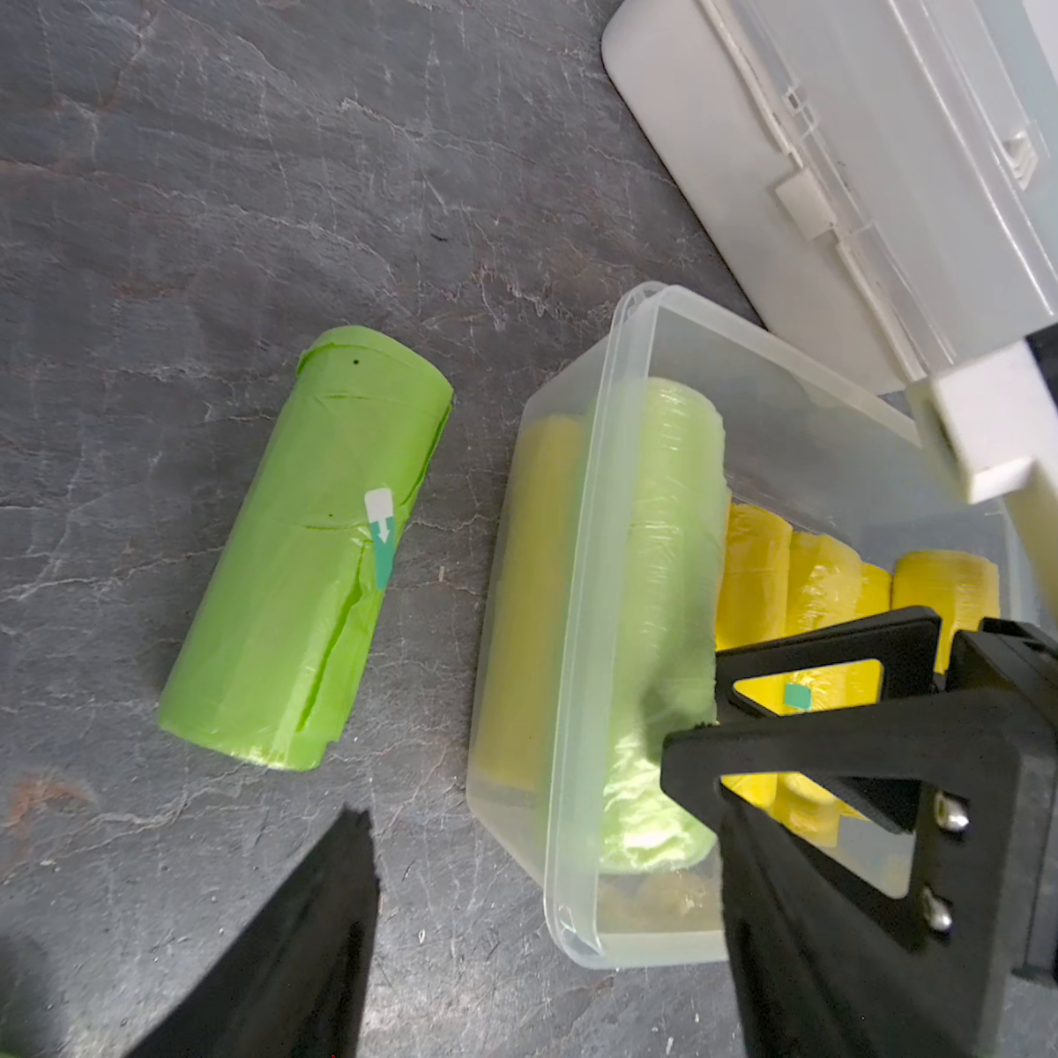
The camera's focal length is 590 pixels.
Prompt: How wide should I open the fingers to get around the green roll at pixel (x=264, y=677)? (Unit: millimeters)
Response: 47mm.

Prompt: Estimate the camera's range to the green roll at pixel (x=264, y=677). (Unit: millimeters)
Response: 161mm.

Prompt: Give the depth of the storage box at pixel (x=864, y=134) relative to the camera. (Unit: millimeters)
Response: 271mm.

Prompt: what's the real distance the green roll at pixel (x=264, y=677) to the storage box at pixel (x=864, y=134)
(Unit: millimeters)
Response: 322mm.

